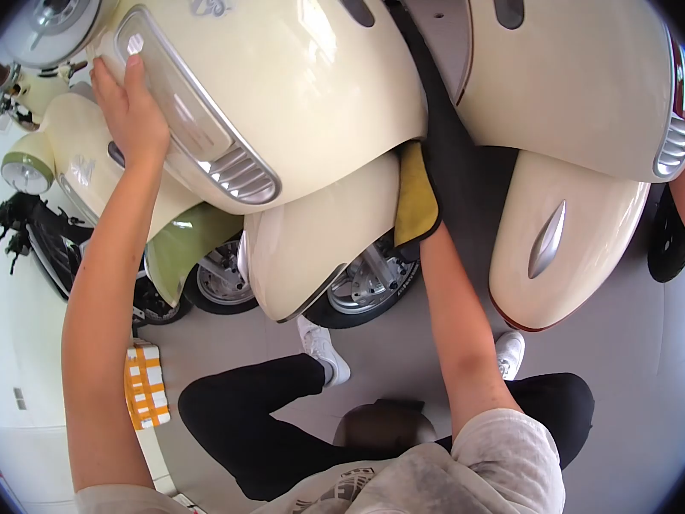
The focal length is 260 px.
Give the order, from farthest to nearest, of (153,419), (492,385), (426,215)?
(153,419) > (426,215) > (492,385)

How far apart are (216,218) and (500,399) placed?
68.9 cm

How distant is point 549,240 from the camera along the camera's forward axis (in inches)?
9.45

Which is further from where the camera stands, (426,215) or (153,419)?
(153,419)

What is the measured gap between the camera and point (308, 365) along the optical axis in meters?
0.725

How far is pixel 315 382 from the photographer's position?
2.315 feet

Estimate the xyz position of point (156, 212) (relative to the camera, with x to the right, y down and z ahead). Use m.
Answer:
(-0.440, -0.108, 0.504)

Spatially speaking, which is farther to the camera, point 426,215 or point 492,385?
point 426,215

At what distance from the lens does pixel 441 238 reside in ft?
1.235

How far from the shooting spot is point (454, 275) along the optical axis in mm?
364

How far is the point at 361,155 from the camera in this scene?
0.295 m

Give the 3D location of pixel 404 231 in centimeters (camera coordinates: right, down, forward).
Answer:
(9.9, -4.0, 41.2)

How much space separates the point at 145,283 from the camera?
2.979ft

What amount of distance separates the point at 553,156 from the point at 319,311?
52.7 cm

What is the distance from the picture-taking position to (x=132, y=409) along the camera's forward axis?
1092 mm

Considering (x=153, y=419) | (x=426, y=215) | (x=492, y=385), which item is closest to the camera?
(x=492, y=385)

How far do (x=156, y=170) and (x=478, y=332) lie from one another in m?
0.437

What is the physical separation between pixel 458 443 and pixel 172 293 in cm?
82.3

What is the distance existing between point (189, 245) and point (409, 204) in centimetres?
57.9

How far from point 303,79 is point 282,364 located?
694mm

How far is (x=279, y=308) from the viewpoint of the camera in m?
0.487

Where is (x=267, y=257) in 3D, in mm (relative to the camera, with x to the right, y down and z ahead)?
(-126, 1, 432)
